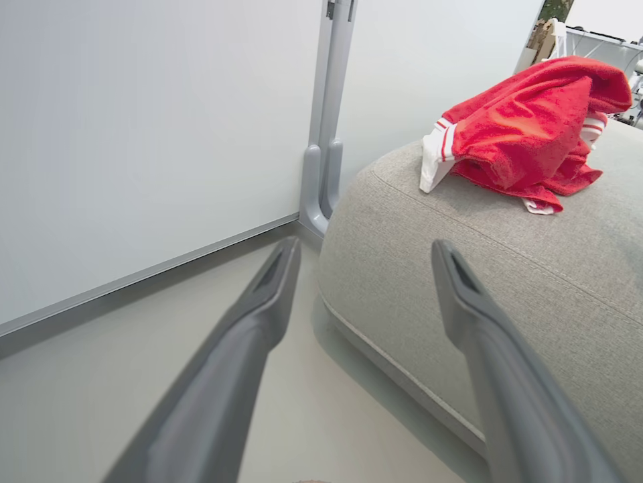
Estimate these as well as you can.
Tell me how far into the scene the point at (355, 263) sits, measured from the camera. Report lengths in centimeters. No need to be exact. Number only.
43
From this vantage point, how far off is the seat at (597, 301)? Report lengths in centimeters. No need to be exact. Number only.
26
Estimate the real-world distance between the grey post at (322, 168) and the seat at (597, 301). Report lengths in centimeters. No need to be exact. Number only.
58
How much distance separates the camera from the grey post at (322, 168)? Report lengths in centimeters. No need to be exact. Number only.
74
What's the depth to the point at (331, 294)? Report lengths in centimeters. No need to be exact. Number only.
49
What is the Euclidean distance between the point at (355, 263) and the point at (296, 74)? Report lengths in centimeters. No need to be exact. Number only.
36
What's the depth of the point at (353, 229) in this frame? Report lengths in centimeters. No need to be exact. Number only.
42
